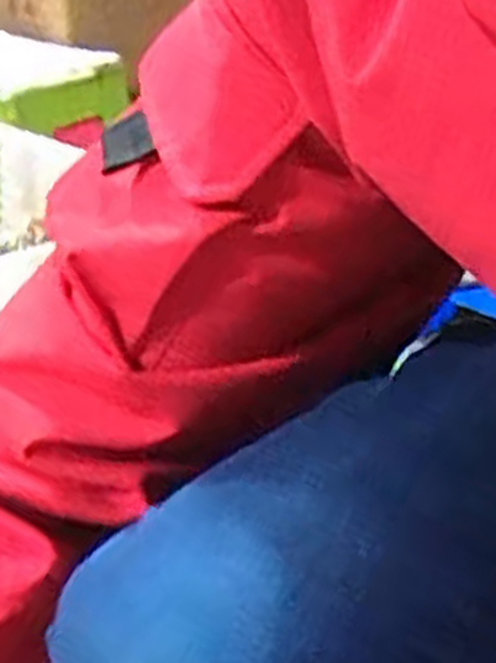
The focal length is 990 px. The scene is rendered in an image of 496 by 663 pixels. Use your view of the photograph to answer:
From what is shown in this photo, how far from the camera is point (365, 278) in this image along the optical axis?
0.371 metres

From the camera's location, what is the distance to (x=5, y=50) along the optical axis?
5.074 feet

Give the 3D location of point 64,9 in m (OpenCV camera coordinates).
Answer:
(-0.263, -0.463, 1.431)

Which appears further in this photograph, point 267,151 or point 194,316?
point 194,316

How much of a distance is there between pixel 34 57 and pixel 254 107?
53.10 inches

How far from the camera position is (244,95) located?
0.299 m

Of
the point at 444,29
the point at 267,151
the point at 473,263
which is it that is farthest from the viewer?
the point at 267,151

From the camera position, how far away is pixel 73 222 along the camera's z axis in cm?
35.0

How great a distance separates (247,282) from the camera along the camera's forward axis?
330 millimetres

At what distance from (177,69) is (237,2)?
4.2 centimetres

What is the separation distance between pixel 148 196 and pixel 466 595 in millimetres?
161

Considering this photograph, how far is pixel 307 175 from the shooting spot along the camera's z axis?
30.8 centimetres

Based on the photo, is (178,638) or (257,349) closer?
(178,638)

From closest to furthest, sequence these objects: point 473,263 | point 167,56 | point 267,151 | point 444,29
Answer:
point 444,29 → point 473,263 → point 267,151 → point 167,56

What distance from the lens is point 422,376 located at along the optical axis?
367 millimetres

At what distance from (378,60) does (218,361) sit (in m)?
0.145

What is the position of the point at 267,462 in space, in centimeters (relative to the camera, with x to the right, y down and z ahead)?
(0.7, 4.2, 32.6)

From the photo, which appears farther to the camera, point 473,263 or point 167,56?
point 167,56

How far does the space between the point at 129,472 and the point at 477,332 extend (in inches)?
5.78

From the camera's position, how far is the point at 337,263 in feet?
1.173

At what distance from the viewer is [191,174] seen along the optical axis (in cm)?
31.0

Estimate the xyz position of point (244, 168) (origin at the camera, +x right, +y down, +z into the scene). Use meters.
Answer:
(-0.001, -0.050, 0.301)

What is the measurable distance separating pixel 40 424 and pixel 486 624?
0.170m
